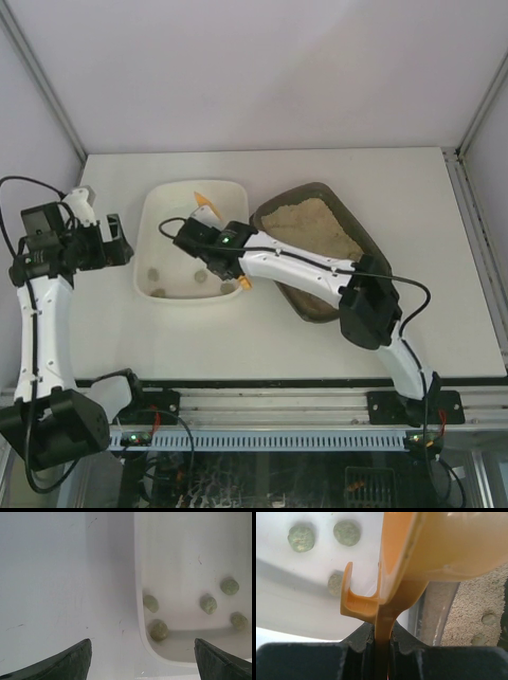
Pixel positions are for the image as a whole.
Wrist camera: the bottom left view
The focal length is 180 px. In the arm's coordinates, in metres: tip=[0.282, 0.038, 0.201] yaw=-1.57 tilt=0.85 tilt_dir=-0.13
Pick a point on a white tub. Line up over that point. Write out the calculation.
White tub: at (180, 655)
Going straight down, the gripper lands at: (129, 627)
Gap right in the picture ≈ 0.082 m
Gap up in the picture ≈ -0.046 m
Picture right, in the arm's axes = (cos(yaw), sin(yaw)) = (cos(-1.57), sin(-1.57)) = (0.001, -1.000)
Picture up, in the arm's axes = (-sin(yaw), cos(yaw)) = (1.000, 0.001)
Move = gap right × picture right + gap up × picture up = 0.082 × (0.001, -1.000) + (-0.046) × (1.000, 0.001) = (-0.046, -0.082) m
New position = tip + move = (0.282, 0.038) + (-0.046, -0.082) = (0.236, -0.044) m
Distance to move = √((-0.046)² + (-0.082)²) = 0.094 m
Lined up already (within 0.02 m)? 0.094 ≥ 0.02, so no
